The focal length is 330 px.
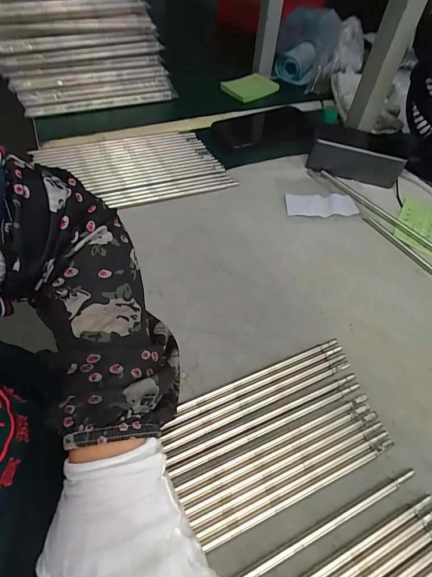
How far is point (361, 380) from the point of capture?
30.5 centimetres

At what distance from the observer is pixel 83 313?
0.228 m

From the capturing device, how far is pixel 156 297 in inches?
13.81

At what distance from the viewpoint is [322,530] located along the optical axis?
233 millimetres

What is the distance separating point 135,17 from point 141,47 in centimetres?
4.2

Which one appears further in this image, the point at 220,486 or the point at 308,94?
the point at 308,94

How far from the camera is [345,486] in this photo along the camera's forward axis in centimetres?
25.3

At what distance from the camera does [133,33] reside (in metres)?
0.581

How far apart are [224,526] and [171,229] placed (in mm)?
312

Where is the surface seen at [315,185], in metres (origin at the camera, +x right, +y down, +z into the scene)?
(0.144, -0.148, 0.477)

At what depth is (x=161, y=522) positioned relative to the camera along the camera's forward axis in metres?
0.205

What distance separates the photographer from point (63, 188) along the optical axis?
240mm

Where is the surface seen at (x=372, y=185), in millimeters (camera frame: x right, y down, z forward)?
(237, -156, 500)

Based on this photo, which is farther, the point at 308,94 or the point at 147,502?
the point at 308,94

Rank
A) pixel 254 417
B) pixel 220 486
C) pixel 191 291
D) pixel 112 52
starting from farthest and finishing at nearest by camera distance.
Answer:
pixel 112 52, pixel 191 291, pixel 254 417, pixel 220 486

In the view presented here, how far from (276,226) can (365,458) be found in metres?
0.272

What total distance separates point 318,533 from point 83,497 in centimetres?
16.2

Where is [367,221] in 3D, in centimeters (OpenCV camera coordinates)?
(19.9, -8.8, 43.3)

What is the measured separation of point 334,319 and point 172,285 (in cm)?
17.6

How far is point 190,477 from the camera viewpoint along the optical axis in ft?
0.818

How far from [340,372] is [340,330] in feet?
0.161

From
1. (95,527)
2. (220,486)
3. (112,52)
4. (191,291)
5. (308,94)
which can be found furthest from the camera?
(308,94)
